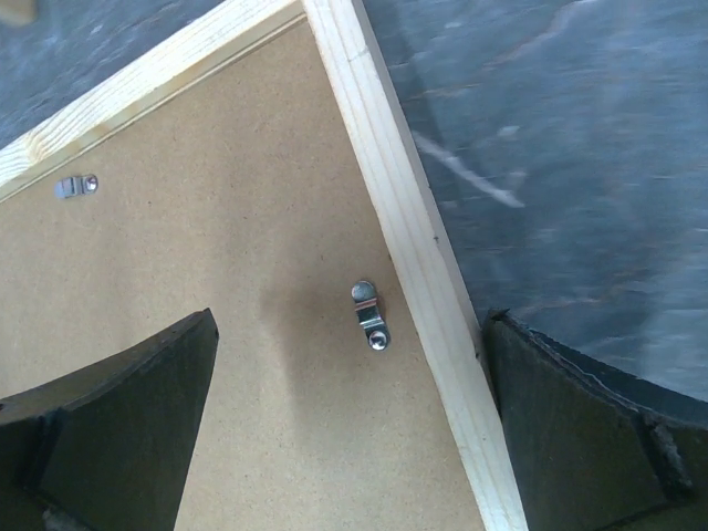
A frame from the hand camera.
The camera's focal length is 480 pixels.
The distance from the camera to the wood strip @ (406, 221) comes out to 5.7 in.
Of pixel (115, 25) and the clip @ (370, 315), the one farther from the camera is pixel (115, 25).
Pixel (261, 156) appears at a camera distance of 6.8 in.
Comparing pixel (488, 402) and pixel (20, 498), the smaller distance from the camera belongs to pixel (20, 498).
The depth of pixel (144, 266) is 7.6 in.
